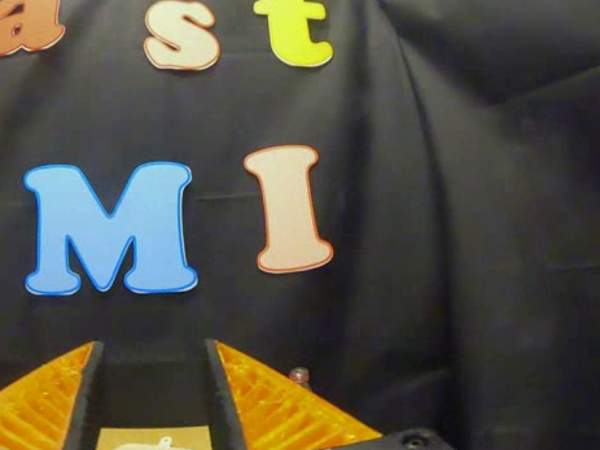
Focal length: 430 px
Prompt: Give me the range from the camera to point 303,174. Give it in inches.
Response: 36.2 inches

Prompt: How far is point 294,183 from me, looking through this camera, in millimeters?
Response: 912 millimeters

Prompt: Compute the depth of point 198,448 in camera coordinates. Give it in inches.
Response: 27.0 inches

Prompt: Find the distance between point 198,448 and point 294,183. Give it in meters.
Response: 0.650 meters

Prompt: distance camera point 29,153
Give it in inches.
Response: 28.9 inches

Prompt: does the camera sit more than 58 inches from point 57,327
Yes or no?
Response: no

